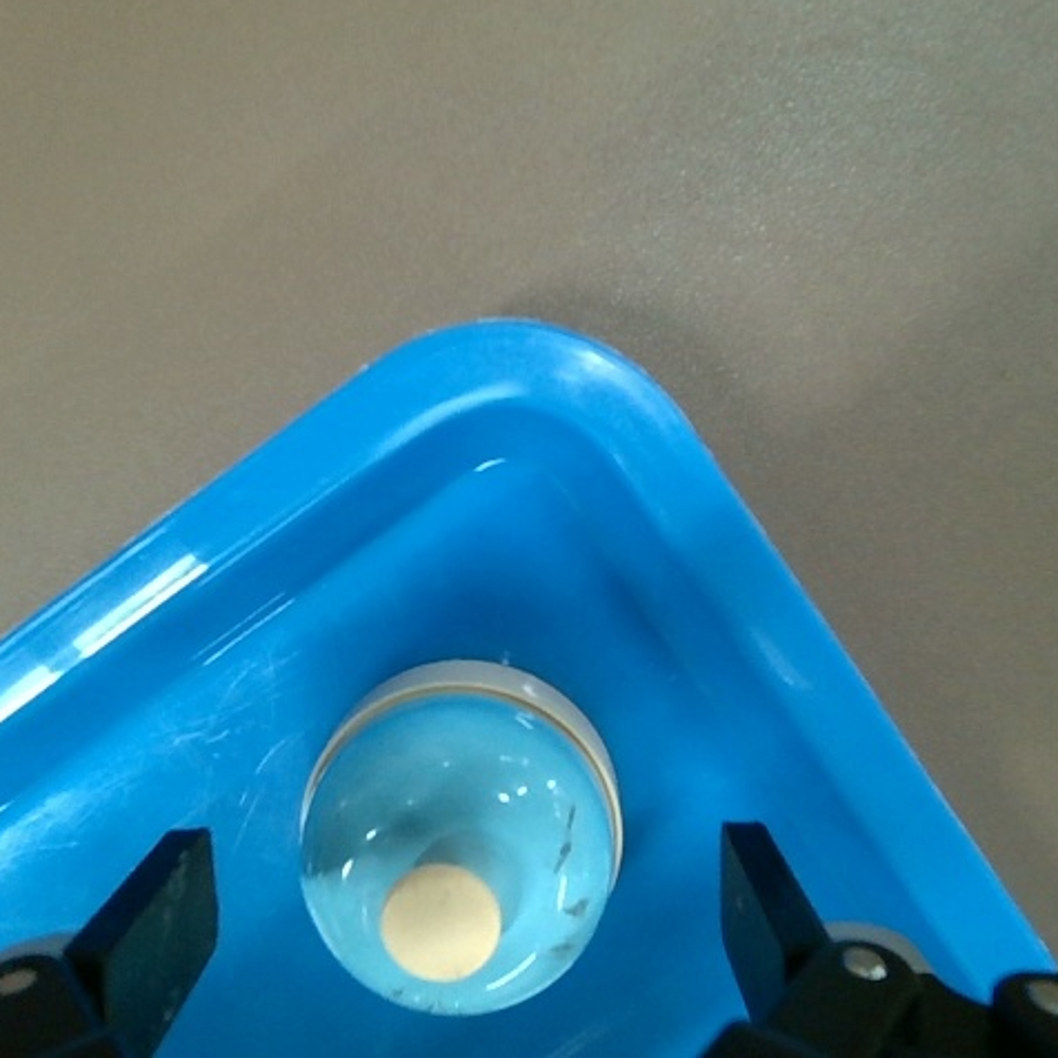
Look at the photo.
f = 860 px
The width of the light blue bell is 5.8 centimetres.
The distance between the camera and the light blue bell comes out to 14.3 centimetres.
